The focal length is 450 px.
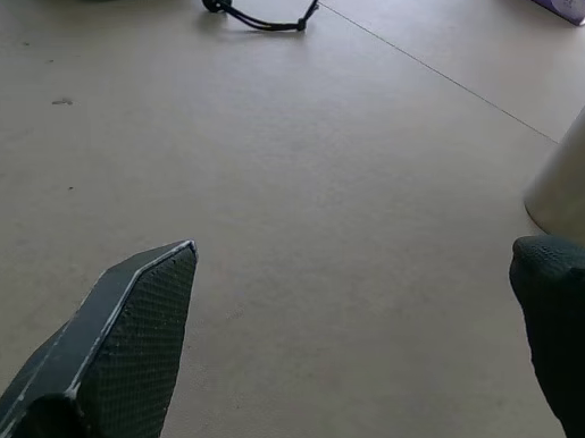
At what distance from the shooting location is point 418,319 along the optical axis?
16.8 cm

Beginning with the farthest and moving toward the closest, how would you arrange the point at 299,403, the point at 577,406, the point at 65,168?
the point at 65,168, the point at 299,403, the point at 577,406

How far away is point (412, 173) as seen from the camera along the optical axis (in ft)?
0.76

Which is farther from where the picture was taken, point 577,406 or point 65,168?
point 65,168

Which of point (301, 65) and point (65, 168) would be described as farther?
point (301, 65)

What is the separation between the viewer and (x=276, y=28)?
305 millimetres

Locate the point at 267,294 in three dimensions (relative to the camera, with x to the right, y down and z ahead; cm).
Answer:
(-0.9, 2.8, 16.7)

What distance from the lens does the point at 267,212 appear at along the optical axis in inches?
7.72

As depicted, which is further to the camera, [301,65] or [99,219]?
[301,65]

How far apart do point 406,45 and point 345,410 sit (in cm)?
27.5

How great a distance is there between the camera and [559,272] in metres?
0.07

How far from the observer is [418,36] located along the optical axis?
1.126 feet

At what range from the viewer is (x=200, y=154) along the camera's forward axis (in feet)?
0.70

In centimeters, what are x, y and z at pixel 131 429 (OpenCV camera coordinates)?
(-2.4, 3.2, 6.7)

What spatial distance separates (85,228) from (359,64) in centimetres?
20.6

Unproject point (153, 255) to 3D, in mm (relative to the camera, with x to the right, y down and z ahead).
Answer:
(-26, 7, 85)

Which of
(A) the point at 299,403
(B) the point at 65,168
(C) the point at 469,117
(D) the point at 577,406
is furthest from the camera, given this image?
(C) the point at 469,117

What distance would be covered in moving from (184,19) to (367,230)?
195mm

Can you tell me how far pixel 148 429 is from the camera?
0.07 meters

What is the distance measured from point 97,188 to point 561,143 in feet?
0.73

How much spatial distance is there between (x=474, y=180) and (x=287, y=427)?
0.17m

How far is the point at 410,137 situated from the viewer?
0.25 meters

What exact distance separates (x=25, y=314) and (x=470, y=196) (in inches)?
7.92
